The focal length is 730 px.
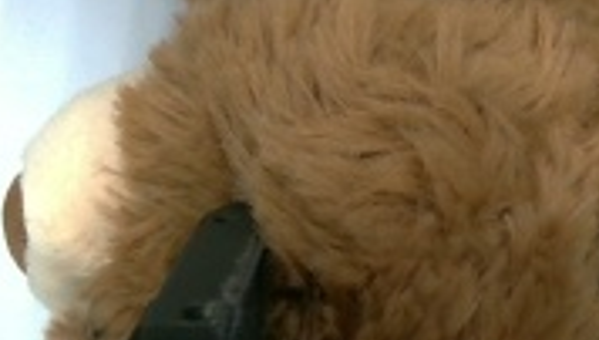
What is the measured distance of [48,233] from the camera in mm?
111

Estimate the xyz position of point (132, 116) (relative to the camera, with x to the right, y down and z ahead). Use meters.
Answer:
(-0.023, -0.008, 0.107)

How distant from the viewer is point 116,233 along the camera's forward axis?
0.339 feet

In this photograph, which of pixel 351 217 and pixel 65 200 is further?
pixel 65 200

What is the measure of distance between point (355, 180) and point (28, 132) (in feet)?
0.551

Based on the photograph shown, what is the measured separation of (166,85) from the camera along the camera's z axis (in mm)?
108

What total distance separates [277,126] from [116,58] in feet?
0.492

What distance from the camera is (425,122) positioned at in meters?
0.091

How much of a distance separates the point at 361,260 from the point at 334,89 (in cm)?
2.3

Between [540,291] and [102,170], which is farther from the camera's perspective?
[102,170]

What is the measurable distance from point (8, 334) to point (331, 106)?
0.159 m

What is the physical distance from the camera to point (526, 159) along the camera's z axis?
3.52 inches

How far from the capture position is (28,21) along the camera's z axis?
0.242 metres

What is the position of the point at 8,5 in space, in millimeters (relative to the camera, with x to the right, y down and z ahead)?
(-92, -52, 245)

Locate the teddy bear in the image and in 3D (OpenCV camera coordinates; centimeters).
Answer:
(405, 190), at (1.3, 0.3, 8.8)

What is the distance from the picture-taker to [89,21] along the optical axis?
0.778 ft

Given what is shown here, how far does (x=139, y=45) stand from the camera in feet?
0.758
